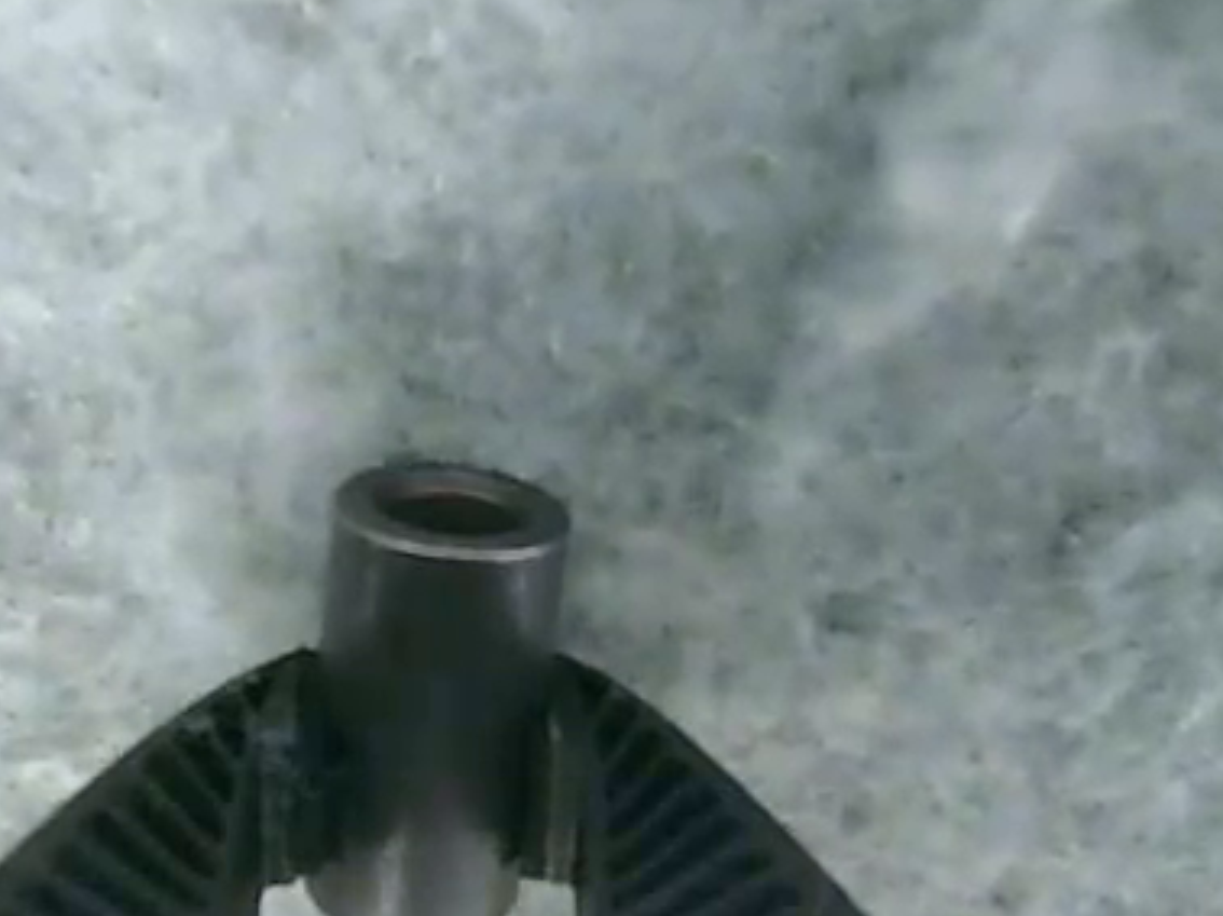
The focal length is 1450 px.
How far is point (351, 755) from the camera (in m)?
0.115
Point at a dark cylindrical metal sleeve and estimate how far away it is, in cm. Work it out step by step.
Pixel: (444, 561)
Opposite edges: (321, 693), (537, 715)
Apparent size = √((537 − 321)² + (715 − 693)²) = 217 px
Real size ≈ 1.7 cm
Depth = focal length × real size / apparent size = 1450 × 1.7 / 217 = 11.4 cm
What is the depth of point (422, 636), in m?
0.109
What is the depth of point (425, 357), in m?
0.122
